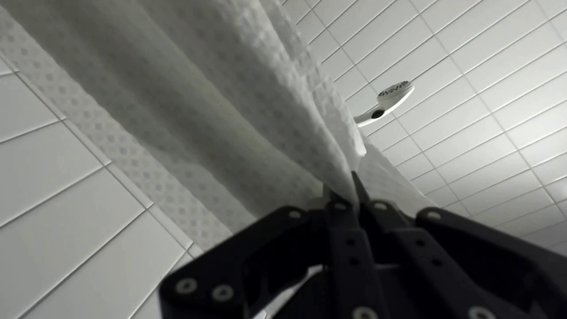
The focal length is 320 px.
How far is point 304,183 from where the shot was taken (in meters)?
0.167

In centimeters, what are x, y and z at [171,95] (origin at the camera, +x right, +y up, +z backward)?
(-5.6, 3.2, -16.0)

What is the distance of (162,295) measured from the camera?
8.1 cm

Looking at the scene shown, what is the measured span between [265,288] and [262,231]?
19 millimetres

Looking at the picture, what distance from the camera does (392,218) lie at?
0.120 metres

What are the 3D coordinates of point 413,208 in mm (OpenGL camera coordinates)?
(59, -22, -150)

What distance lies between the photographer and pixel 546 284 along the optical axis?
0.090m

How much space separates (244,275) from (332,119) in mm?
93

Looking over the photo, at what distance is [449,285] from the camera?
0.256 feet

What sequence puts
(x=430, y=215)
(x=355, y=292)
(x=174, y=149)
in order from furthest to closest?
(x=174, y=149)
(x=430, y=215)
(x=355, y=292)

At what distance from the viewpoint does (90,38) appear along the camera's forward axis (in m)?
0.151

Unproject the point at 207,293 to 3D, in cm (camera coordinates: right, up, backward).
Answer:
(-2.0, -3.4, -8.4)

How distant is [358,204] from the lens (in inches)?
5.28

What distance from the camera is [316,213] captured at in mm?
130

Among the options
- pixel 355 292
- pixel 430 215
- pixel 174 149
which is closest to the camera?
pixel 355 292

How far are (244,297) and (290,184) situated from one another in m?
0.085

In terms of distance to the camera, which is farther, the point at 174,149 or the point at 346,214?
the point at 174,149

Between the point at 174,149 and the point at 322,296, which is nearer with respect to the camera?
the point at 322,296

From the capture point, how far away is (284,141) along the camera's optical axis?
0.462ft

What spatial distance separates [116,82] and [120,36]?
0.072 feet

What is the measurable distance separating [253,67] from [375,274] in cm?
8.4

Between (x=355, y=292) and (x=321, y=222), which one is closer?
(x=355, y=292)
